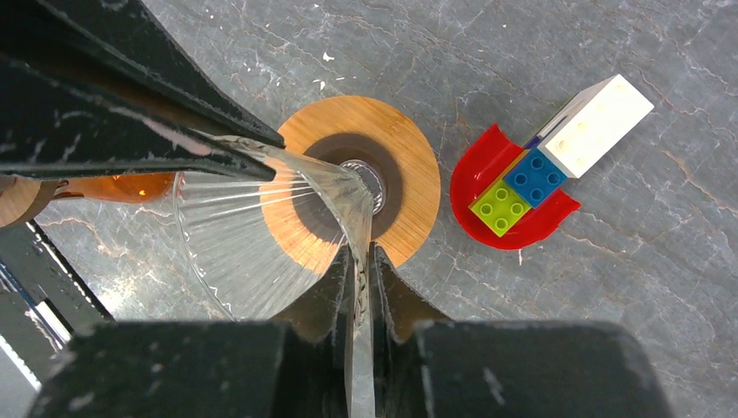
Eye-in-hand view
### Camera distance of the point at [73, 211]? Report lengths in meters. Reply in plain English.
The point at [73, 211] sits 0.394 m from the camera.

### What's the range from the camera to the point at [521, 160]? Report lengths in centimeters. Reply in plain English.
The range from the camera to the point at [521, 160] is 27.5 cm.

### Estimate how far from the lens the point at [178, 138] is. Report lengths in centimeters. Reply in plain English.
The camera sees the point at [178, 138] at a depth of 9.9 cm.

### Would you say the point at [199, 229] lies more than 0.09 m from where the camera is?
yes

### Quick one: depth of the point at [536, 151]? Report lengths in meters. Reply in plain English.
The point at [536, 151] lies at roughly 0.271 m from the camera.

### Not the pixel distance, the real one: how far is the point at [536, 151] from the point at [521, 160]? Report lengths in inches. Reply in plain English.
A string stretched from the point at [536, 151] to the point at [521, 160] would measure 0.5 in.

